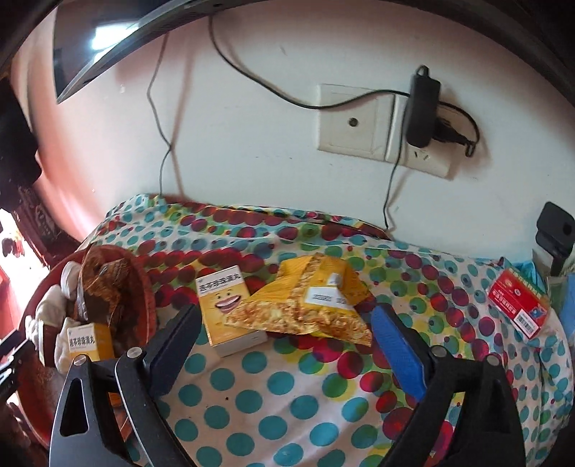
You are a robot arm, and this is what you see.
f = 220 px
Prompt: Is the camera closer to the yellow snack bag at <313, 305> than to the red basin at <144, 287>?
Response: yes

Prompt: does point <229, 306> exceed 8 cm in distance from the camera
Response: yes

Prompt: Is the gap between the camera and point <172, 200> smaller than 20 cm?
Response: no

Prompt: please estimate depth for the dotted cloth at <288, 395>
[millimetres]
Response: I'd say 166 mm.

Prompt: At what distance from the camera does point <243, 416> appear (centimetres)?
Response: 15.0 cm from the camera.

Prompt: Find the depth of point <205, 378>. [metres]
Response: Point <205, 378> sits about 0.175 m away.

